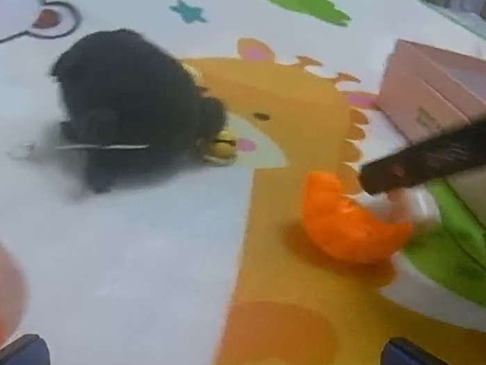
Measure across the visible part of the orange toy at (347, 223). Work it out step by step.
True size ≈ 2.8 cm
Edge pixels: (328, 254), (360, 204)
Apparent size = √((360 - 328)² + (254 - 204)²) = 59 px
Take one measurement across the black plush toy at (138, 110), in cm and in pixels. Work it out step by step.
True size ≈ 8.4 cm
Edge pixels: (104, 31), (163, 168)
Apparent size = √((163 - 104)² + (168 - 31)²) = 149 px
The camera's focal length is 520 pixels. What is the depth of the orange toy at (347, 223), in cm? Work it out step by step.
Distance from the camera = focal length × true size / apparent size = 520 × 2.8 / 59 = 24.7 cm
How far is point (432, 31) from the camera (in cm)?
73.6
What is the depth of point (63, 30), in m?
0.432
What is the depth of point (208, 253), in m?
0.239
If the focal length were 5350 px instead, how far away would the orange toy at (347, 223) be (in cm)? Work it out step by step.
Distance from the camera = focal length × true size / apparent size = 5350 × 2.8 / 59 = 253.9 cm
